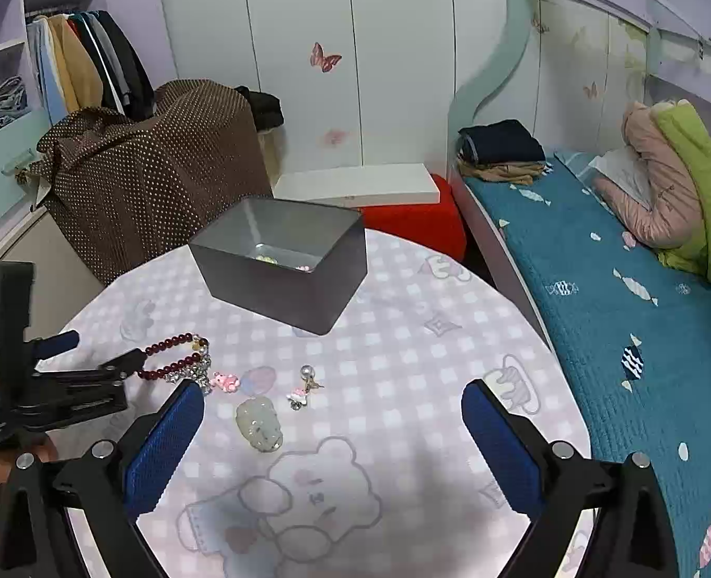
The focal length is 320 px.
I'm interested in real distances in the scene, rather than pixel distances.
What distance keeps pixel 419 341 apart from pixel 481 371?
0.057 meters

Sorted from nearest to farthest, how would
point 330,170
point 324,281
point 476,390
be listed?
point 476,390, point 324,281, point 330,170

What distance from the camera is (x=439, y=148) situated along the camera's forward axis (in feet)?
4.202

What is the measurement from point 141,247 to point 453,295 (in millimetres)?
766

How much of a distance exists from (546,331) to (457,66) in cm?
106.2

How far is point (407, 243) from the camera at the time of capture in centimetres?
35.3

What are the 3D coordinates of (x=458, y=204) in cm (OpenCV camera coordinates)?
(42.5, -34.3, 124.2)

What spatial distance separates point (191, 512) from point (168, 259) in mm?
320

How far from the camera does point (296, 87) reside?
1.100m

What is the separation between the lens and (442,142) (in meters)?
1.261

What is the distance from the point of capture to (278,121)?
1083 mm

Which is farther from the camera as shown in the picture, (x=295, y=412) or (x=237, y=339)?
(x=237, y=339)

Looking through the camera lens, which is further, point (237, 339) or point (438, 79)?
point (438, 79)

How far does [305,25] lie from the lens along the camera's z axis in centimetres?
91.8

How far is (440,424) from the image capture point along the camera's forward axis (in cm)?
20.1

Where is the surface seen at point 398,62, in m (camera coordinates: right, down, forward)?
(0.185, -0.884, 1.034)

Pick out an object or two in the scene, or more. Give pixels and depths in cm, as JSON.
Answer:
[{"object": "jade pendant", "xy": [259, 425], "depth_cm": 20.3}]

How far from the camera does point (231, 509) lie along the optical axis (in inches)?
6.34
